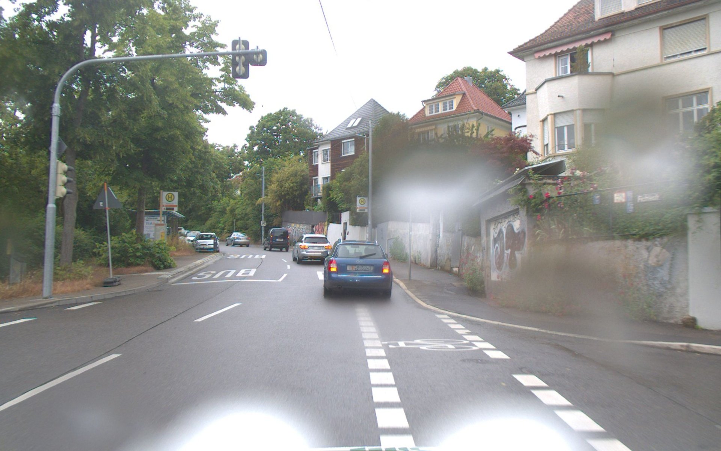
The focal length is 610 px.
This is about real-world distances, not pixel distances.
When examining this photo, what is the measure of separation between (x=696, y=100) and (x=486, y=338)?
2370 cm

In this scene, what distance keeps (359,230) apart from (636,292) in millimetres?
33637

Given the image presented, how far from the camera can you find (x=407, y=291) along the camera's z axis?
17426 millimetres

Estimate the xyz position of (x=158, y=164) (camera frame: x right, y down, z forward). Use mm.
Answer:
(-8981, -2349, 26210)

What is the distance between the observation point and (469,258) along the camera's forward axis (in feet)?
68.2

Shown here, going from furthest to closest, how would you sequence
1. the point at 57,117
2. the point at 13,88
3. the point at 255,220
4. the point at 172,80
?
the point at 255,220, the point at 172,80, the point at 57,117, the point at 13,88

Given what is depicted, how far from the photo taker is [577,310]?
38.4 ft

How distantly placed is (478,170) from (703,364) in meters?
15.2

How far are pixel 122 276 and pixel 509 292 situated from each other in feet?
50.4

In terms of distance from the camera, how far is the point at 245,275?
22.3 meters

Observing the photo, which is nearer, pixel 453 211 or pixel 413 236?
pixel 453 211

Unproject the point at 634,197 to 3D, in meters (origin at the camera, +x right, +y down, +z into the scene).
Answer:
(5.07, -0.43, 11.49)

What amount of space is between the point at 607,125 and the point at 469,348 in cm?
2233

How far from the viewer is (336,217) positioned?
5327 centimetres

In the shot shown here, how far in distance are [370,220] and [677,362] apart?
1263 inches

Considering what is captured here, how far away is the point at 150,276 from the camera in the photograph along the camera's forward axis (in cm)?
2200

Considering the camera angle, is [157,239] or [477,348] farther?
[157,239]

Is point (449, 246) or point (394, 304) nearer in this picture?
point (394, 304)

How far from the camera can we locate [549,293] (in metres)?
12.3

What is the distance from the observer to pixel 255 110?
25949 mm

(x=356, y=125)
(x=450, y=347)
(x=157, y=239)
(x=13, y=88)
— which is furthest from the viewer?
(x=356, y=125)

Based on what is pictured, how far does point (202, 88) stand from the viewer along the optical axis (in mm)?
25510

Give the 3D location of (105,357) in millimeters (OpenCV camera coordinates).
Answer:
(-3150, 1566, 7318)
